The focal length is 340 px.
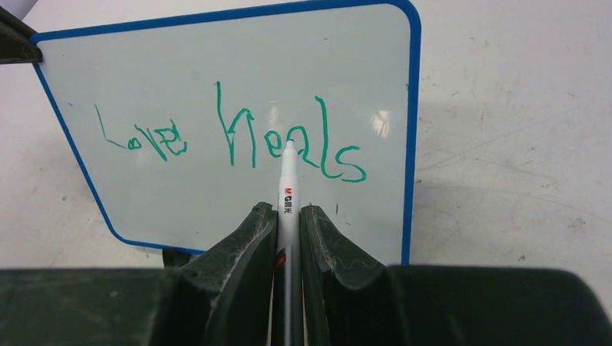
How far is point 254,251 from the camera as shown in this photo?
3.43 inches

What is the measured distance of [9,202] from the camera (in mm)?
446

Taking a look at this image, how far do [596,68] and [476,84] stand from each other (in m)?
0.114

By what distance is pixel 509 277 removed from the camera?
3.3 centimetres

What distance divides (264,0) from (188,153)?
35.4 cm

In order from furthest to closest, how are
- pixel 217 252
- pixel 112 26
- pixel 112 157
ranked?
pixel 112 157
pixel 112 26
pixel 217 252

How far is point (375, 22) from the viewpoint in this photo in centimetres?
18.8

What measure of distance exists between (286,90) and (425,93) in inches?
8.57

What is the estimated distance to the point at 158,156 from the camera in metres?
0.282

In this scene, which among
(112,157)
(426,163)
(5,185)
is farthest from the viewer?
(5,185)

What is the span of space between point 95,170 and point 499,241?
0.372 metres

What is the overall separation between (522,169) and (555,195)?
0.034 meters

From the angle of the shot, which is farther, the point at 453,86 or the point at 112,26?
the point at 453,86

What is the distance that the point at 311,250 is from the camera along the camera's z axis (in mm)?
93

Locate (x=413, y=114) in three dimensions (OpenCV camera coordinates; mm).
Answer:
(65, -36, 207)

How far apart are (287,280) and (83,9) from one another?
29.50 inches

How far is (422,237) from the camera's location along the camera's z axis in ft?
1.027

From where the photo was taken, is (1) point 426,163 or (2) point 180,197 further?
(1) point 426,163

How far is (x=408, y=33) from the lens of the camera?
0.610ft

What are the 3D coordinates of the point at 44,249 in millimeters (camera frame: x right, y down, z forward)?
(-319, 94, 399)

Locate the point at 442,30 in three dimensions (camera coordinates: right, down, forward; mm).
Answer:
(168, -177, 418)

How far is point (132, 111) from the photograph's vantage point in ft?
0.873

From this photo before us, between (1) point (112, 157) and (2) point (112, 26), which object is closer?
(2) point (112, 26)
